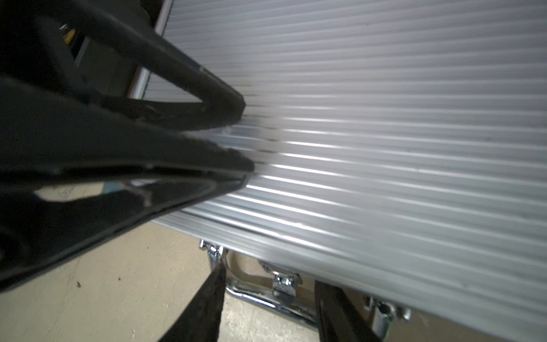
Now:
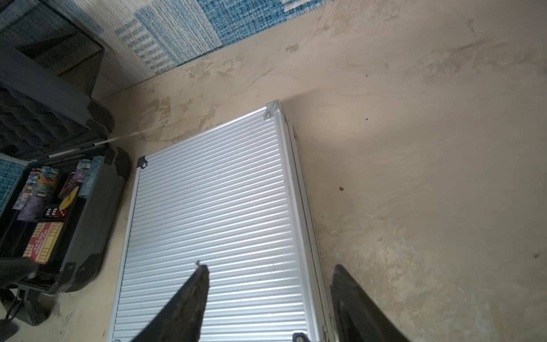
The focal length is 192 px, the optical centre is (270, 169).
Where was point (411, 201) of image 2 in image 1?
out of view
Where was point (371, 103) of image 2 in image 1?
out of view
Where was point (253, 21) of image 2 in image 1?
out of view
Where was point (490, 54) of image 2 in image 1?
out of view
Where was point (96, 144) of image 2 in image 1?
out of view
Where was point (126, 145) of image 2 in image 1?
out of view
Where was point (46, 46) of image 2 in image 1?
out of view
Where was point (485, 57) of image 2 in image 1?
out of view
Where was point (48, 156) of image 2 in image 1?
out of view
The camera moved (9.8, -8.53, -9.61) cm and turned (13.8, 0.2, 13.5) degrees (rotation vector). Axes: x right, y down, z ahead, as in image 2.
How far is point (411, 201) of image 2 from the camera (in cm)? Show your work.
Match in image 1: out of view, so can't triangulate
Depth ≈ 18.2 cm
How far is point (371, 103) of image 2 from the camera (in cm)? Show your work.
Match in image 1: out of view, so can't triangulate
Depth ≈ 23.1 cm
